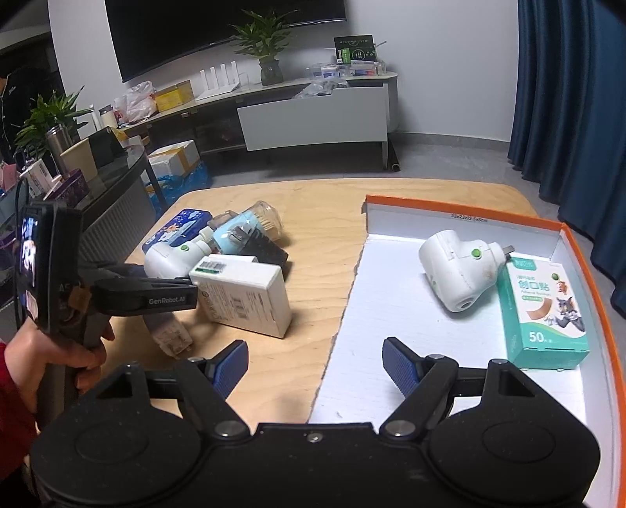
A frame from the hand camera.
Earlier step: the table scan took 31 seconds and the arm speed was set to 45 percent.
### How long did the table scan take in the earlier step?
The table scan took 31 seconds.

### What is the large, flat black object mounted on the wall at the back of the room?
It appears to be a television screen.

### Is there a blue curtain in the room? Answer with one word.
Yes

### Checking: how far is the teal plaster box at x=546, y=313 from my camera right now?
~17.4 centimeters

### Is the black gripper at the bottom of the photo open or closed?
The gripper is open.

